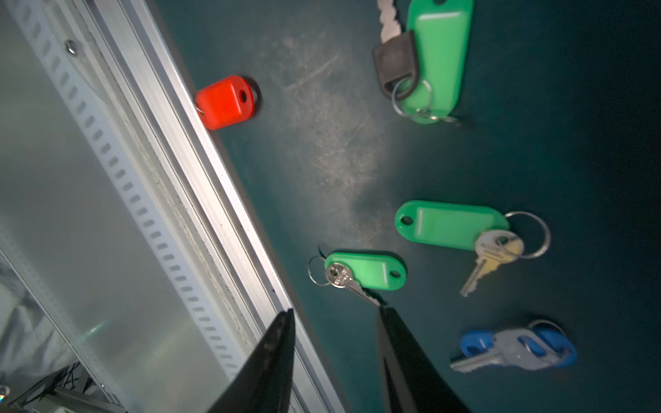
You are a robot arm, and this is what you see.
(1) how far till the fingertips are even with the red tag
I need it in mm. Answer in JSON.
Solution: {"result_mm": 77}
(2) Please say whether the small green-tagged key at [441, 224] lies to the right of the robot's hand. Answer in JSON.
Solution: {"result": true}
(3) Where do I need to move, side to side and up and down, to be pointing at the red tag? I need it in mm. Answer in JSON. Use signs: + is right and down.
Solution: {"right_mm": -63, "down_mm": -76}
